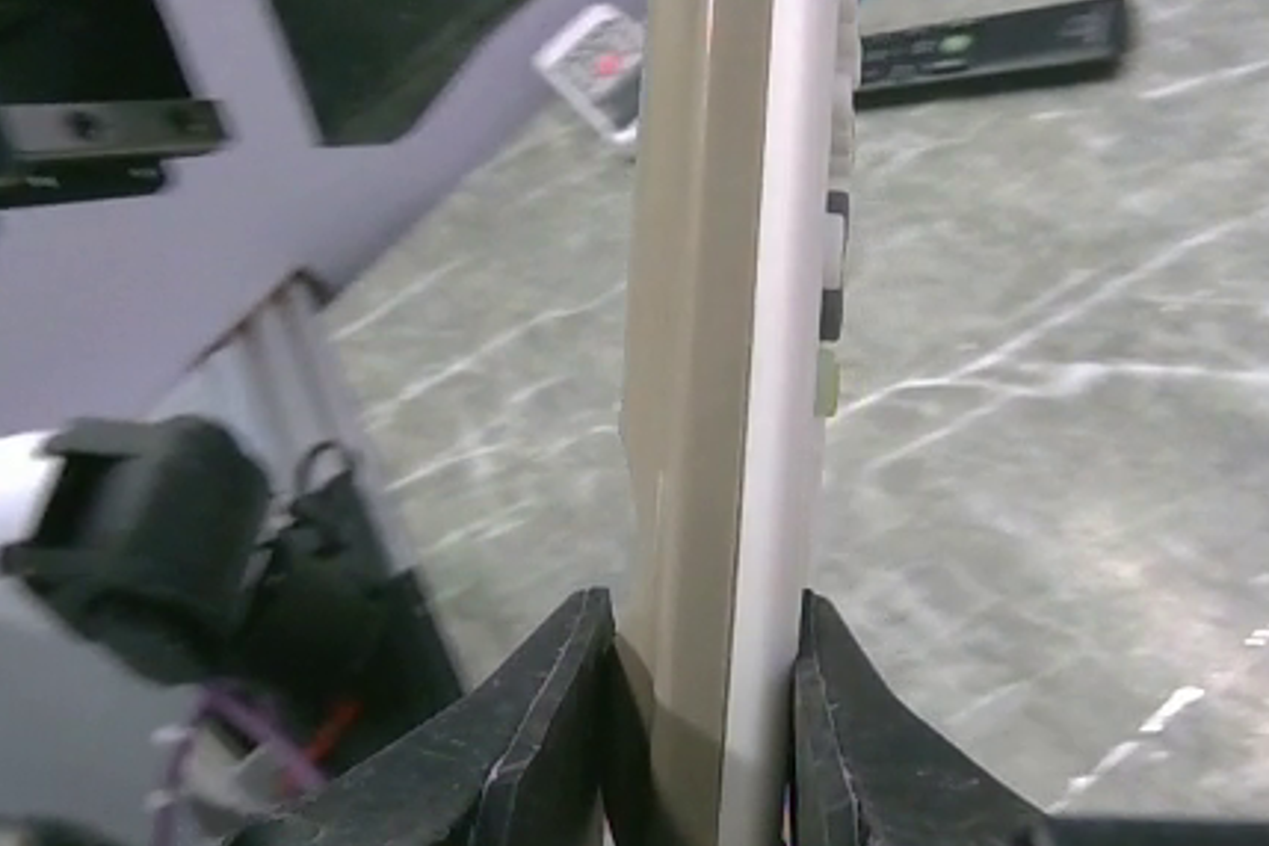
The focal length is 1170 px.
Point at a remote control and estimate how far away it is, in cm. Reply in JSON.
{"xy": [1051, 45], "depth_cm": 47.8}
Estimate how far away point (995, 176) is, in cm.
47.7
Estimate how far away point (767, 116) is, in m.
0.112
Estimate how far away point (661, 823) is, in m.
0.116
